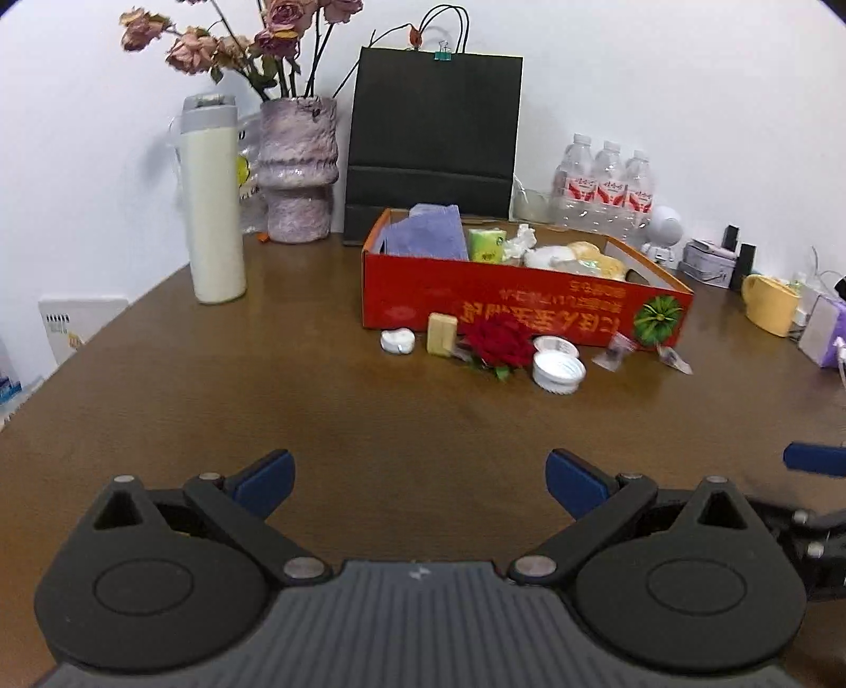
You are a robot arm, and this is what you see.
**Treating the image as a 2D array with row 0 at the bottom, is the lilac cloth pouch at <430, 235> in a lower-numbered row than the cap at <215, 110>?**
Yes.

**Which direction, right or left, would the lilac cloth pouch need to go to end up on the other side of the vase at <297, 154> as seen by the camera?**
Left.

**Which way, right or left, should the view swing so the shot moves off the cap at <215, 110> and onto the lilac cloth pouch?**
Right.

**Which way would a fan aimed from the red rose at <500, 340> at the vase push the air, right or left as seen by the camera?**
Left.

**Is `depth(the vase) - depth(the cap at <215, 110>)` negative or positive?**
Positive.

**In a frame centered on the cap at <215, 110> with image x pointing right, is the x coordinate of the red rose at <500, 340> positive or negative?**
Positive.

